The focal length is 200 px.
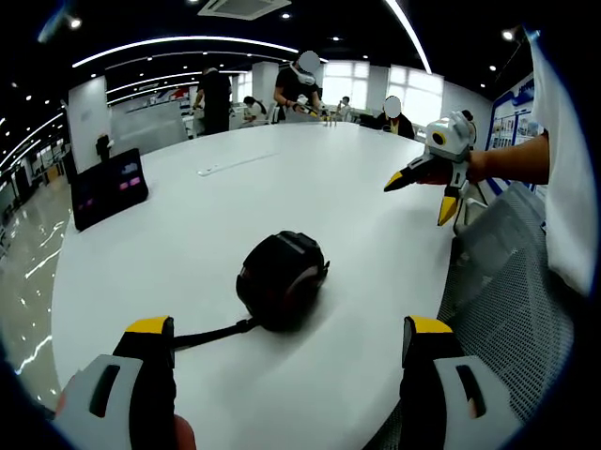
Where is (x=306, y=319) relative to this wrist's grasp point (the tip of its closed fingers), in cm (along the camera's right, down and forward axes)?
(0.9, 4.2, 8.5)

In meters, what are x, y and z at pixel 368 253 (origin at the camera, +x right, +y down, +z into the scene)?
(0.111, 0.040, 0.286)

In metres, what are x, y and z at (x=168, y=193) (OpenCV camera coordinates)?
(-0.313, -0.083, 0.416)

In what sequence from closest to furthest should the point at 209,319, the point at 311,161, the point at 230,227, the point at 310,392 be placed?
the point at 310,392, the point at 209,319, the point at 230,227, the point at 311,161

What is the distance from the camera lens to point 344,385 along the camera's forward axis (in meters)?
0.140

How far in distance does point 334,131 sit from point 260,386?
1356 millimetres

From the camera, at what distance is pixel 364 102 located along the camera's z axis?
4.863 metres

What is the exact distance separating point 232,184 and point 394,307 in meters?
0.423

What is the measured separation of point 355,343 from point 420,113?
19.560ft

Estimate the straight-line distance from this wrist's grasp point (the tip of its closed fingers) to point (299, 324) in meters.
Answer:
0.091

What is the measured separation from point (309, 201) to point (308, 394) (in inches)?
13.35

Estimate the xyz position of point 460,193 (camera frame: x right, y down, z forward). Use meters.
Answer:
(0.258, -0.052, 0.228)

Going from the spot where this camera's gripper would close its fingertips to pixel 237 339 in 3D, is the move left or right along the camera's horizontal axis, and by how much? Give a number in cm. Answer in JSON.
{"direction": "left", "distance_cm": 6.2}

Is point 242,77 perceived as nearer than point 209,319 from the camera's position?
No

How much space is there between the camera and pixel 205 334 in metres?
0.166

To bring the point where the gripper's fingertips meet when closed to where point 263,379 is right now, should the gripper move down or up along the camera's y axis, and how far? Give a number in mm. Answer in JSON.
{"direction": "down", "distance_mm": 82}

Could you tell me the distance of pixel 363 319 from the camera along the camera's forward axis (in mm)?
200

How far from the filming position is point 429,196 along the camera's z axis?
1.591 feet

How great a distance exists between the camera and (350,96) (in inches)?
198.18

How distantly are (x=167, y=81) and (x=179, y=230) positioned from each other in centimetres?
726.6

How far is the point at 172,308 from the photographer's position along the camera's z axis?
192 mm

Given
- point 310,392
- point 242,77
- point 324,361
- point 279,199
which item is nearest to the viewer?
point 310,392

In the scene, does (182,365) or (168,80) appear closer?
(182,365)

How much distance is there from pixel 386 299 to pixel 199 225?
12.40 inches

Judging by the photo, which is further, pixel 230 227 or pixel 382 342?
pixel 230 227

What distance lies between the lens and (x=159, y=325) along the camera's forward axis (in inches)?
2.89

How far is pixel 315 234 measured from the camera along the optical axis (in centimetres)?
31.7
